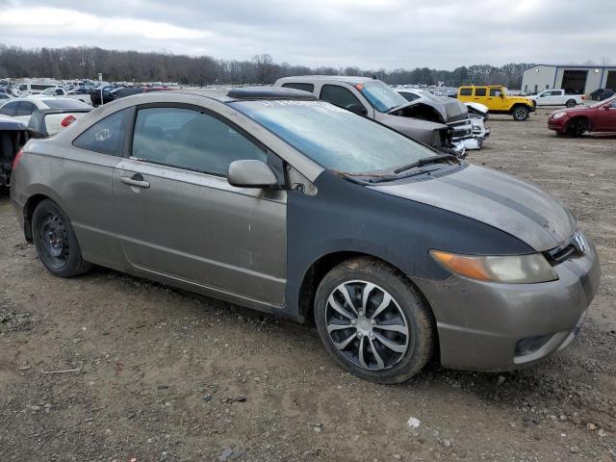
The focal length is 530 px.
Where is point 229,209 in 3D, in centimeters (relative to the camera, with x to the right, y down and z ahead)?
(-47, -13, 319)

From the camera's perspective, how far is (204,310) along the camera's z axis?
3889 mm

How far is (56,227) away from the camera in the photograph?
4344 millimetres

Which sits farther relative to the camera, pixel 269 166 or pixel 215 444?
pixel 269 166

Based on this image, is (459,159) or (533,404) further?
(459,159)

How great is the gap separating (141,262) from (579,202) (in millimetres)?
6430

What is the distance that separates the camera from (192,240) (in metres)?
3.40

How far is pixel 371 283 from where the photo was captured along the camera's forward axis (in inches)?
110

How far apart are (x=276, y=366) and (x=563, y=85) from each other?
78.9m

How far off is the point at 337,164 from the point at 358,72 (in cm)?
7311

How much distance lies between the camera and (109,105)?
3986 mm

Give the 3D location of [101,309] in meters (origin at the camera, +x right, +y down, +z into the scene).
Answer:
(-1.53, 0.58, 3.93)

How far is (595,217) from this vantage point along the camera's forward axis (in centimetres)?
677

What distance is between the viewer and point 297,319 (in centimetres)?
318

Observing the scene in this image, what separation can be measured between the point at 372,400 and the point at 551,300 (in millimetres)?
1035

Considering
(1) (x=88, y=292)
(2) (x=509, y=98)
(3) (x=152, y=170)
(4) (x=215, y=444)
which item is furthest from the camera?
(2) (x=509, y=98)

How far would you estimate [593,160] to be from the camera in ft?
41.3

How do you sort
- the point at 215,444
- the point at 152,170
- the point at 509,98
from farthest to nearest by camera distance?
the point at 509,98
the point at 152,170
the point at 215,444

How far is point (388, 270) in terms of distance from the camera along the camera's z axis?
9.10 ft

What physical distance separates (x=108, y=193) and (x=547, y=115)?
35.3 metres

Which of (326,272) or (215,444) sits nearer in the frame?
(215,444)

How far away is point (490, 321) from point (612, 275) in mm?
2736

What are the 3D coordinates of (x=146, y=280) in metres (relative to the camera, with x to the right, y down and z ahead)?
(-1.34, 0.41, 4.44)
